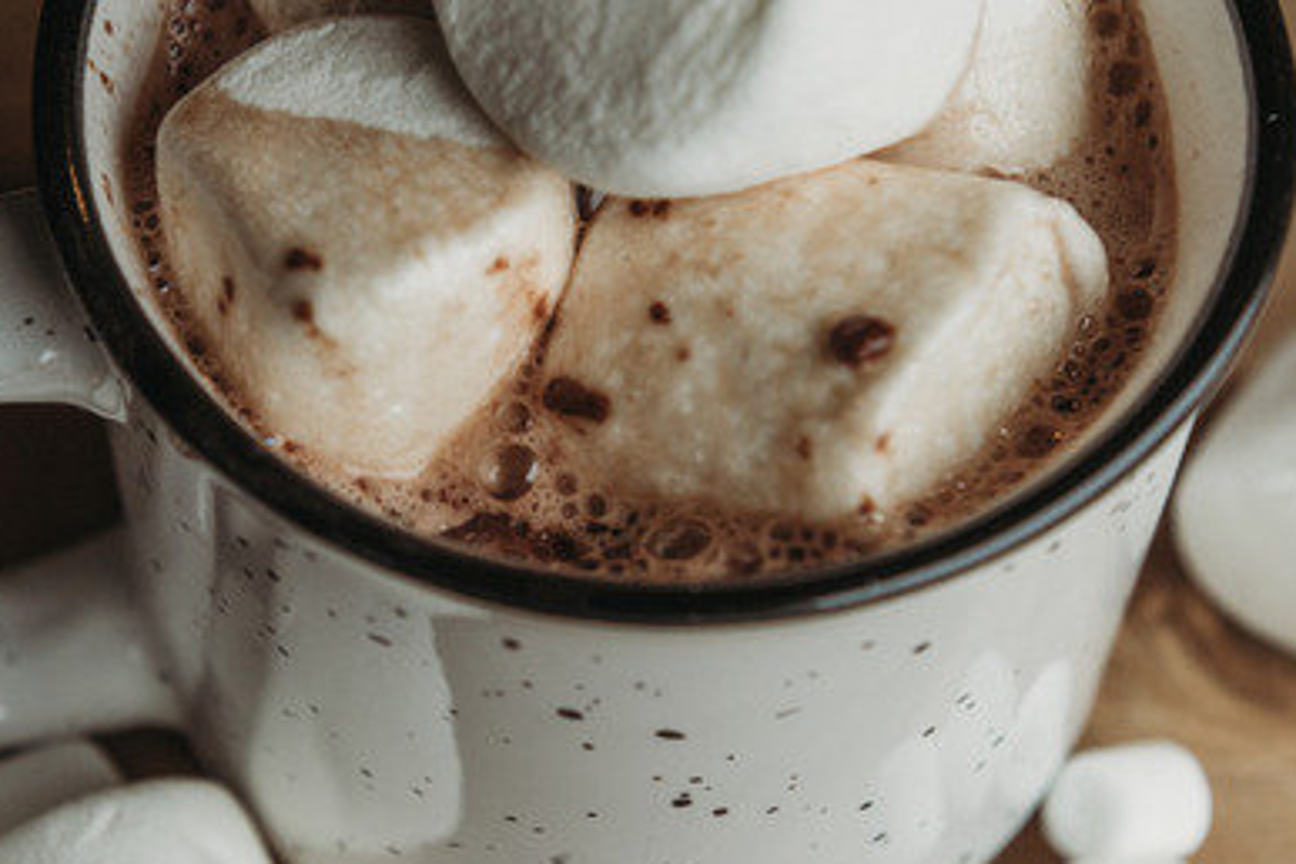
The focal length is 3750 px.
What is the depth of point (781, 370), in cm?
26.0
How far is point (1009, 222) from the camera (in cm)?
26.3
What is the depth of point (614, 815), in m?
0.276
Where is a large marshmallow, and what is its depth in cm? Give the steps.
Location: (812, 336)
Opposite edges: (544, 390), (1106, 276)
Size in pixels = √((1106 − 544)² + (390 − 276)²) = 573 px
True size ≈ 4.0 cm
Depth = focal length × true size / size in pixels = 3750 × 4.0 / 573 = 26.2 cm
